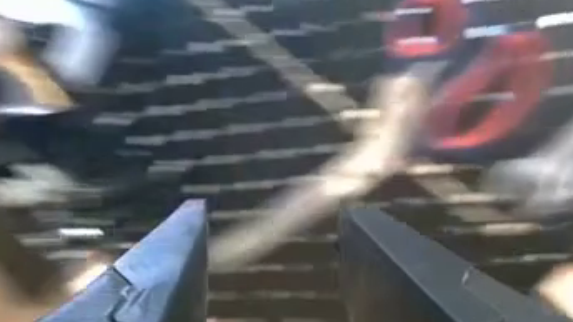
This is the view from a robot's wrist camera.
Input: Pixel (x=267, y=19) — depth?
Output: 32.6 cm.
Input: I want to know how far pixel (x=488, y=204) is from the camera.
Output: 30.0 cm.
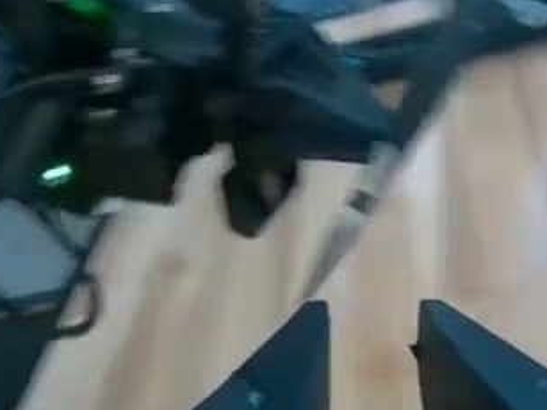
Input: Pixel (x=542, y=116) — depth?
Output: 43.6 cm.
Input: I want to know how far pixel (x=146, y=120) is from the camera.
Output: 26.0 cm.
